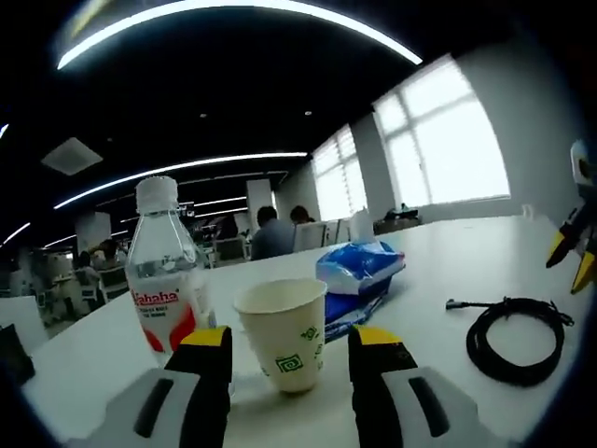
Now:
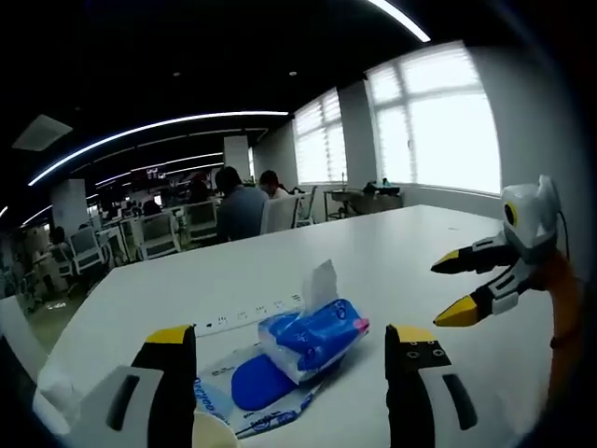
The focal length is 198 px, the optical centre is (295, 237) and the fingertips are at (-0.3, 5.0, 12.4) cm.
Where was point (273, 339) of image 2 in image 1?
[332, 263]
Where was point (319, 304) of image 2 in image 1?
[363, 239]
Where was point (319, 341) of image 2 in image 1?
[370, 254]
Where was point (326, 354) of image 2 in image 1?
[376, 266]
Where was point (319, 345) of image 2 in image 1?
[371, 258]
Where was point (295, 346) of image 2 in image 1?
[351, 263]
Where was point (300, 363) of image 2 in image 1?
[357, 275]
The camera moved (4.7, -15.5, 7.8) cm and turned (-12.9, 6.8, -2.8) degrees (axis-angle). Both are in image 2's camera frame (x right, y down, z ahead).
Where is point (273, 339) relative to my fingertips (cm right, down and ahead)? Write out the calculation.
Match in image 1: (332, 263)
Lens distortion: too large to triangulate
Estimated depth ≈ 22.7 cm
Right of the camera ≈ -2.8 cm
Down from the camera ≈ 12.9 cm
From the fingertips = (right, down, depth) - fingertips = (-2.8, 12.9, 22.7) - (-0.3, 5.0, 12.4) = (-2.5, 7.9, 10.3) cm
Between the fingers? no
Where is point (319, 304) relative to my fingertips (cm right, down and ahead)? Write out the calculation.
Match in image 1: (363, 239)
Lens distortion: small
Corrected for the turn = (363, 239) rotated by (12.9, -6.8, 2.8) degrees = (340, 197)
Shift in y = 197 - 304 = -107 px
Pixels from centre = 197 - 237 = -40 px
Depth = (focal length × move down - pixels from centre × move ahead) / shift = (198 × (-15.5) - (-40) × 7.8) / (-107) = (-3069 - (-312)) / (-107) = -2757 / (-107) = 25.8 cm
Right of the camera ≈ 3.3 cm
Down from the camera ≈ 9.2 cm
From the fingertips = (right, down, depth) - fingertips = (3.3, 9.2, 25.8) - (-0.3, 5.0, 12.4) = (3.6, 4.2, 13.4) cm
Between the fingers? no
